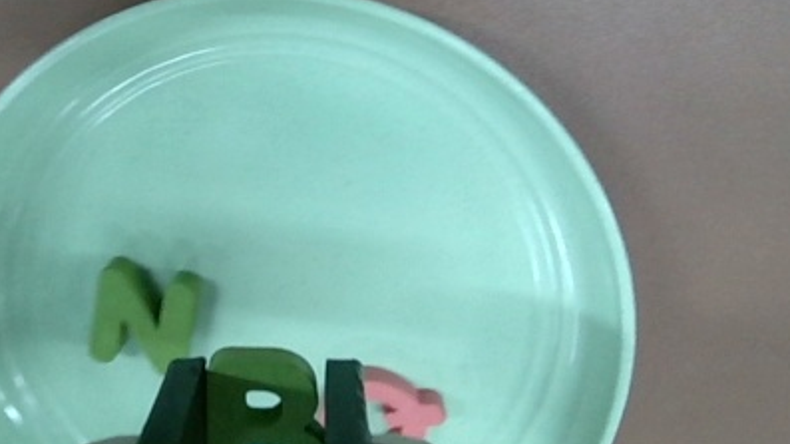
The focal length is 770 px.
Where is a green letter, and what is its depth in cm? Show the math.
Pixel: (132, 305)
Edges: (96, 306), (194, 325)
Size in the image = sqrt((194 - 96)^2 + (325 - 306)^2) = 100 px
Actual size: about 3.0 cm
Distance = focal length * actual size / size in the image = 770 * 3.0 / 100 = 23.1 cm
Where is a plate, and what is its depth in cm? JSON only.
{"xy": [375, 202], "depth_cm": 22.4}
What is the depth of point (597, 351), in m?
0.213
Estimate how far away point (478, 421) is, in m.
0.235
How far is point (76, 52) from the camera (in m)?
0.197
